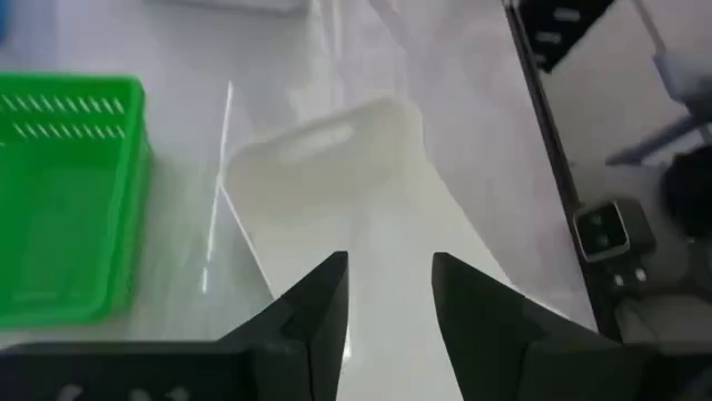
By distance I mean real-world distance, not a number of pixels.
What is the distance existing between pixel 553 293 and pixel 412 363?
0.467 ft

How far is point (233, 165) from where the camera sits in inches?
11.74

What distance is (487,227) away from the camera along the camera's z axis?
1.060ft

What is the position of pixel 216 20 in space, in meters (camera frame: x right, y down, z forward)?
(-0.142, -0.182, 0.354)

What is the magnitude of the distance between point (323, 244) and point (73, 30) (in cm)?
29.5

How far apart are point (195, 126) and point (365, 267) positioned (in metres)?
0.187

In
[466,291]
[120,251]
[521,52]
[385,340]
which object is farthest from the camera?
[521,52]

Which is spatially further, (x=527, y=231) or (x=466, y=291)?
(x=527, y=231)

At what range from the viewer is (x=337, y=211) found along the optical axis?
0.987 ft

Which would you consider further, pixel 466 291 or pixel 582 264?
pixel 582 264

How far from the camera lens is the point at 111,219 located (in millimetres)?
203

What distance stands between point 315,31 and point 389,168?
17.1 centimetres

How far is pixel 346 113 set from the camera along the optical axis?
34.1cm

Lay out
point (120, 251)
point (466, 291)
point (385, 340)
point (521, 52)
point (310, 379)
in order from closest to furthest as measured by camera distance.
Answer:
point (310, 379) < point (466, 291) < point (120, 251) < point (385, 340) < point (521, 52)

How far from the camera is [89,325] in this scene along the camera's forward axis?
0.236 metres

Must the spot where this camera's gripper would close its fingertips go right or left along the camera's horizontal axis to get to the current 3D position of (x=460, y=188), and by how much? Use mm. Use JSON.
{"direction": "right", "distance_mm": 83}

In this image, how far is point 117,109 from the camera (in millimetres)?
249

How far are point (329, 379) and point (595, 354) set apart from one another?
51mm

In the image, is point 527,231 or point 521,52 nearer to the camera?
point 527,231

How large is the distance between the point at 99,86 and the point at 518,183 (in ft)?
1.149

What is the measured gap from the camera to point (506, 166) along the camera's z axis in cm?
35.4

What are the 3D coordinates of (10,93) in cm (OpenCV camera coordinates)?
(-22.5, -7.2, 23.1)

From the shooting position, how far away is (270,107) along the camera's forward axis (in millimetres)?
326

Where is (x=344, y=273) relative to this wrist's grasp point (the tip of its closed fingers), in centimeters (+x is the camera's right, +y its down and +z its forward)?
(-1.4, -0.2, -2.0)

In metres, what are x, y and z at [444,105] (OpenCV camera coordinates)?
(0.087, -0.101, 0.368)

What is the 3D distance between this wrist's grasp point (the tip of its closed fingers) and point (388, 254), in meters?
0.188

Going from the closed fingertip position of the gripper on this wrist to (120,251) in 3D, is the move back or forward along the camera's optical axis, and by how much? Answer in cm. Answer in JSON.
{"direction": "forward", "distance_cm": 9.6}
